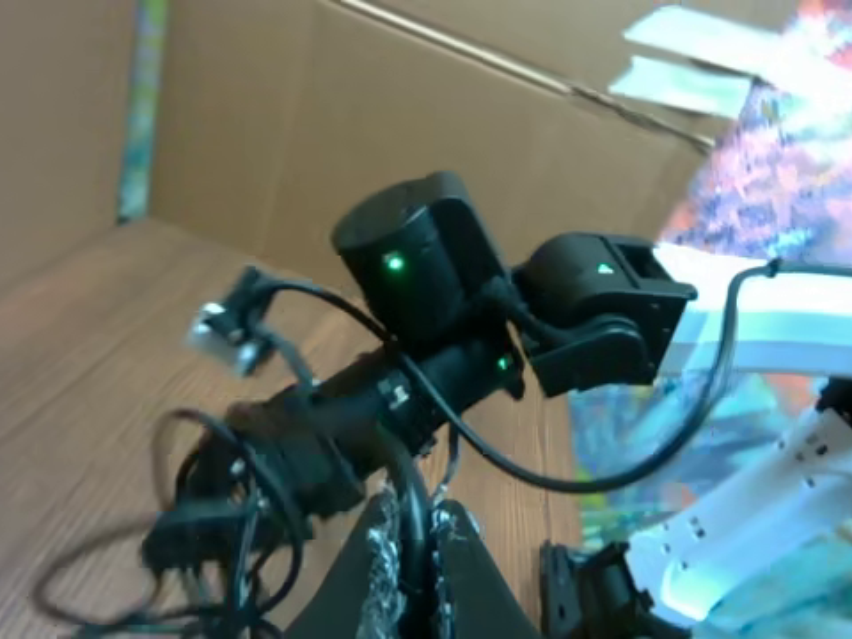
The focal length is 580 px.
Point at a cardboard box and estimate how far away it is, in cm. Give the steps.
Location: (332, 98)
Edge pixels: (157, 142), (686, 142)
Size in the image = 686 − 157 = 529 px
Real size ≈ 82.6 cm
Depth = focal length × real size / size in the image = 580 × 82.6 / 529 = 90.6 cm
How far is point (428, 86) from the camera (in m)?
0.836
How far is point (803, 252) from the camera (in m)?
0.884
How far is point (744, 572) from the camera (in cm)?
42.2
